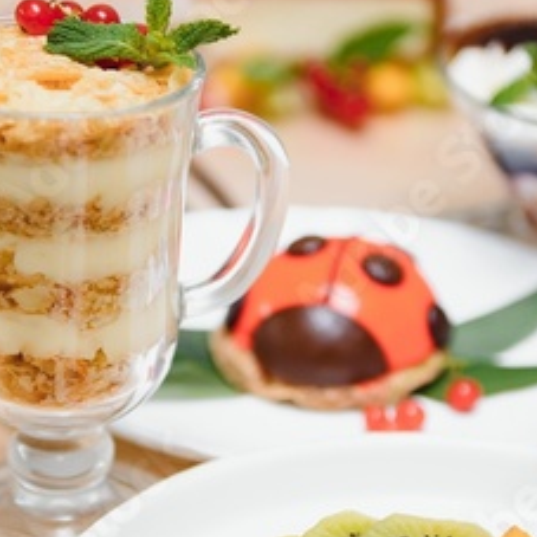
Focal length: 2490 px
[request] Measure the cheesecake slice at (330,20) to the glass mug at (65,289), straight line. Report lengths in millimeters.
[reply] 496 millimeters
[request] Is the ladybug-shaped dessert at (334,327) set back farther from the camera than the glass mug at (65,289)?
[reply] Yep
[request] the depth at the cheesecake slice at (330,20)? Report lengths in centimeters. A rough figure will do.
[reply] 114 centimeters
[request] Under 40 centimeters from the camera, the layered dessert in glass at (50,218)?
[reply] Nope
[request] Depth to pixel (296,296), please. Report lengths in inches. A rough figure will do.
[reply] 32 inches
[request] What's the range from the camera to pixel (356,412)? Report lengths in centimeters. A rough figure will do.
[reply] 80 centimeters
